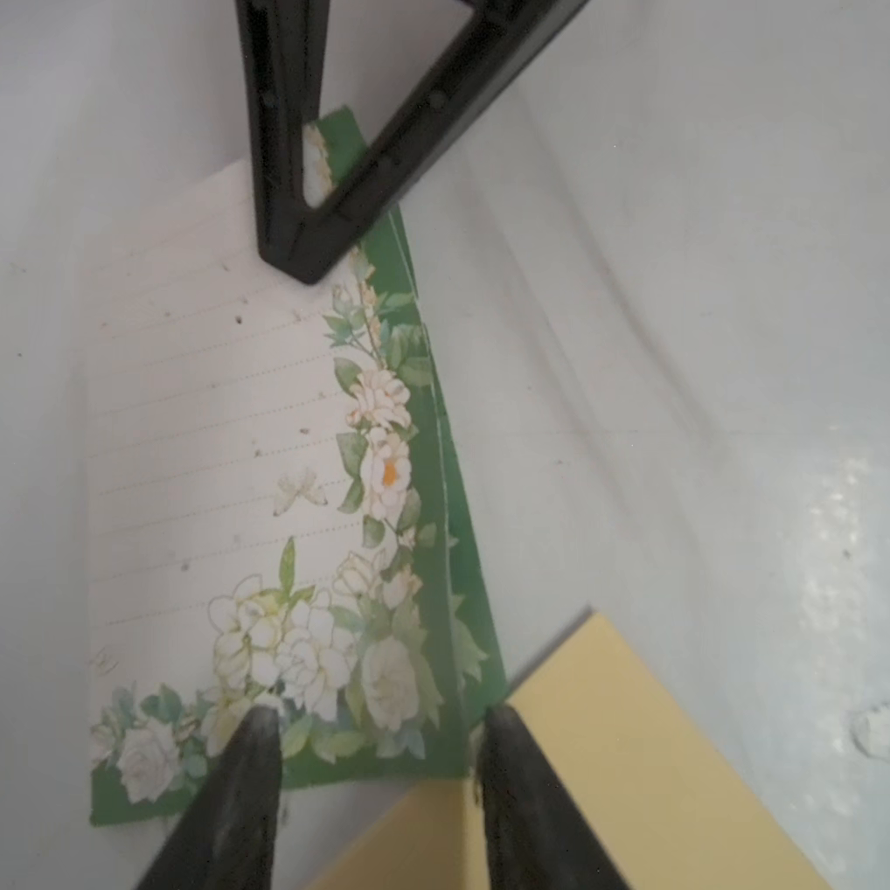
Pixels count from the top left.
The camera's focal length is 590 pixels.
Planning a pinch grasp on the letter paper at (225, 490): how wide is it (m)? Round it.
about 0.08 metres
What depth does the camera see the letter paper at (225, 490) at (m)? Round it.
about 0.13 metres
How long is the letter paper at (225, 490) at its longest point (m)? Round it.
about 0.14 metres
